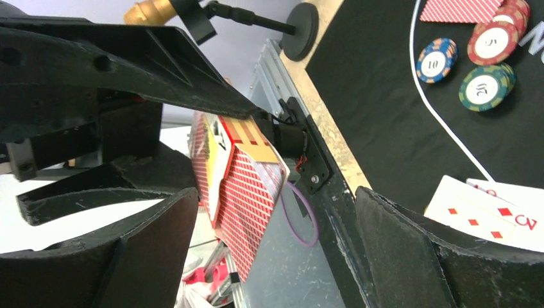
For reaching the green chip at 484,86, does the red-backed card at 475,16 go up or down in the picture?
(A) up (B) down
(B) down
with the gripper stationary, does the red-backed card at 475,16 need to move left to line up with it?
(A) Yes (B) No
(A) Yes
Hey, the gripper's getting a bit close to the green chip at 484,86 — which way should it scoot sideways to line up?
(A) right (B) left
(A) right
